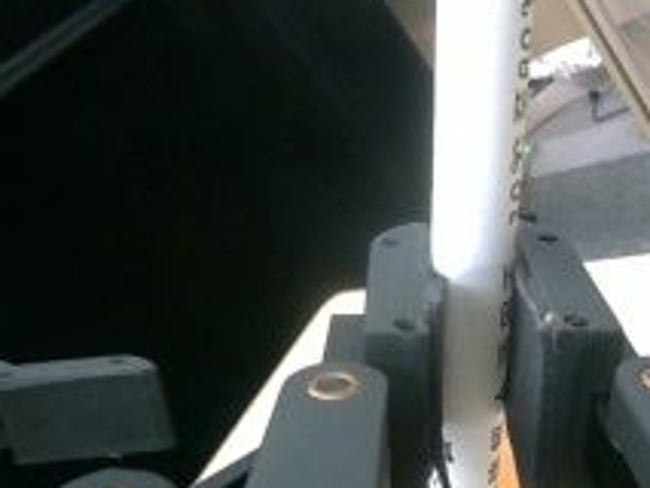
(1) How far back from the lens is pixel (129, 333)?
Solution: Roughly 4.0 feet from the viewpoint.
(2) delta depth pixel (47, 68) vs the long white paper-wrapped straw at (483, 93)?
Solution: My estimate is 3.6 feet.
(3) What's the depth to pixel (572, 50)?
Solution: It's 6.8 feet away.
(4) Please compare pixel (230, 251) and pixel (636, 144) and say which is nearer to the camera.
Solution: It looks like pixel (230, 251) is nearer.
(5) What is the Euclidean distance between the long white paper-wrapped straw at (483, 93) and pixel (645, 352)?
Solution: 1.1 feet or so.
(6) How far are pixel (636, 144) and pixel (230, 251) from each other?
Solution: It's about 3.7 feet.
(7) How far away from the viewer does pixel (645, 352) sit?
Solution: Depth: 1.1 feet.
(8) Is distance camera to pixel (294, 315) smaller than 7 feet?
Solution: Yes
